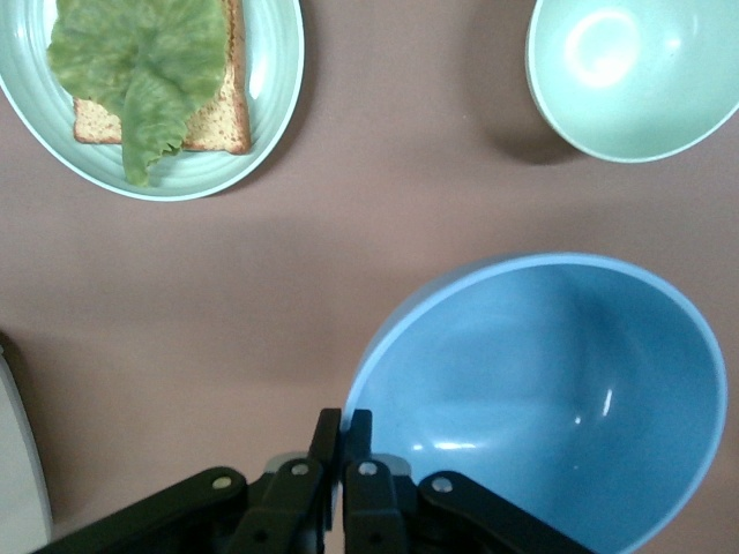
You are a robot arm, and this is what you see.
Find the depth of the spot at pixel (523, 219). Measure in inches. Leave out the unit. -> 13.2
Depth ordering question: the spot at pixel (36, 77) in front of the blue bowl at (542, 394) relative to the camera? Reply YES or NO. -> NO.
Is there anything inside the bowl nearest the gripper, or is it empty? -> It is empty.
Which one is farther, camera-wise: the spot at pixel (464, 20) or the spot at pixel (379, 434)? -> spot at pixel (464, 20)
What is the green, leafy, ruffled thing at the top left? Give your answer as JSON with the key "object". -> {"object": "lettuce leaf"}
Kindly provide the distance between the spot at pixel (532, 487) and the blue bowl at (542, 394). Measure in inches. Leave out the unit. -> 1.5
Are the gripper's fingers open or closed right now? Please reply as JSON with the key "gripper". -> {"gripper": "closed"}
